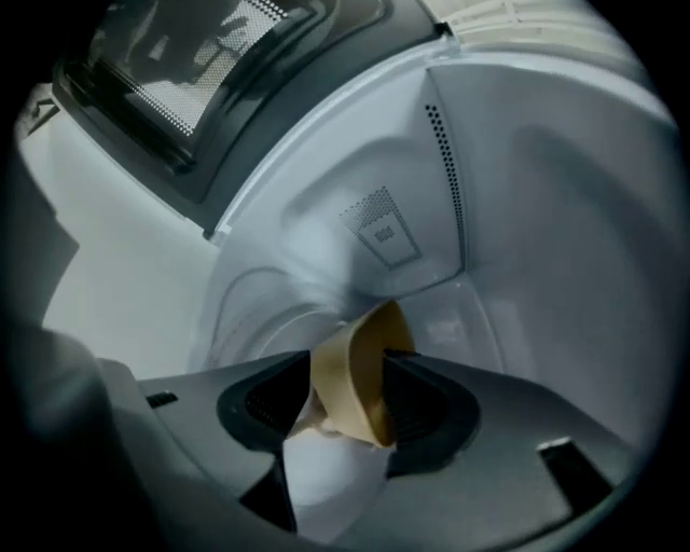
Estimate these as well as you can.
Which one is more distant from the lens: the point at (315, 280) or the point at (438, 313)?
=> the point at (438, 313)
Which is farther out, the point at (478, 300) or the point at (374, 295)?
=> the point at (374, 295)
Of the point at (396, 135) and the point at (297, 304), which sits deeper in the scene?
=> the point at (297, 304)
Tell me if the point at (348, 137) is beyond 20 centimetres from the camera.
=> no
